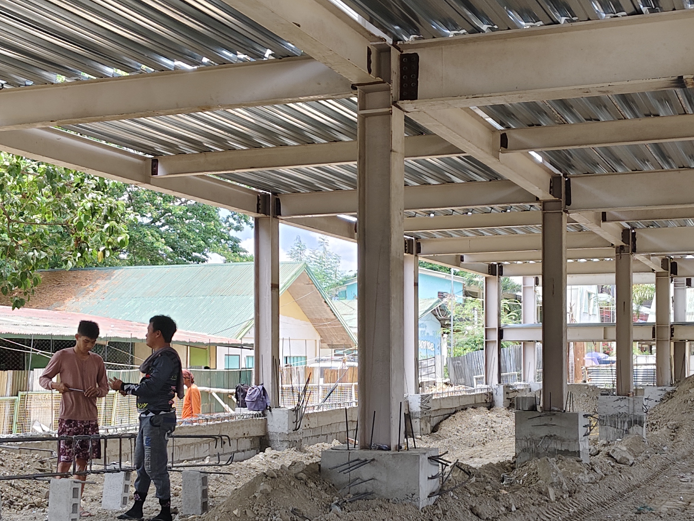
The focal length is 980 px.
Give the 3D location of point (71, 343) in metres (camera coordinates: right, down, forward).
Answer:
(-6.92, 2.12, 24.70)

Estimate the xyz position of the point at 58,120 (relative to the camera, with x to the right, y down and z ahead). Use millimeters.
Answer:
(-3633, -1743, 12656)

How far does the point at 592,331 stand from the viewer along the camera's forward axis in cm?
3255

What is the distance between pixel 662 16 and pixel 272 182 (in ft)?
36.3

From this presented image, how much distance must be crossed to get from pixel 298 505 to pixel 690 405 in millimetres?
19500

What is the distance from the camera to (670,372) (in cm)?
3159

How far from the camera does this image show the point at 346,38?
9971 mm

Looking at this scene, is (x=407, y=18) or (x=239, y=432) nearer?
(x=407, y=18)

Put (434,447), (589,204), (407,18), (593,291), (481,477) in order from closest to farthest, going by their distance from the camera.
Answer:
(407,18) → (481,477) → (589,204) → (434,447) → (593,291)

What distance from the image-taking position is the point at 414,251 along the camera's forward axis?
26.9 m

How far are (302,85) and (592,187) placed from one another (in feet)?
27.0

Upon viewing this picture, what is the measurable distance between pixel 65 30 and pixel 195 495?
507cm

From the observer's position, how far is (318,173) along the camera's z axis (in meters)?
18.2

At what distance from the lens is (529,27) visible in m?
10.1

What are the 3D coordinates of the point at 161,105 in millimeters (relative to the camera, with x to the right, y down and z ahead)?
(-2199, -1810, 11878)

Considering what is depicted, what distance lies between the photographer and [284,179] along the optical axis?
62.7ft

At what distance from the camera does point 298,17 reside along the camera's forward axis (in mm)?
8926

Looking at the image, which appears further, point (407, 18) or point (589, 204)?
point (589, 204)

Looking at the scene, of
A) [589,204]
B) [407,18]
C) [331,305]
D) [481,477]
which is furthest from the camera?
[331,305]

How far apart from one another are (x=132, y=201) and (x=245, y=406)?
23.8m

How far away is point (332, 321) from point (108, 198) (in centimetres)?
2573

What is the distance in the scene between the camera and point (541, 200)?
17268mm

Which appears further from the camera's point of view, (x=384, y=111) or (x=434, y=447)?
(x=434, y=447)
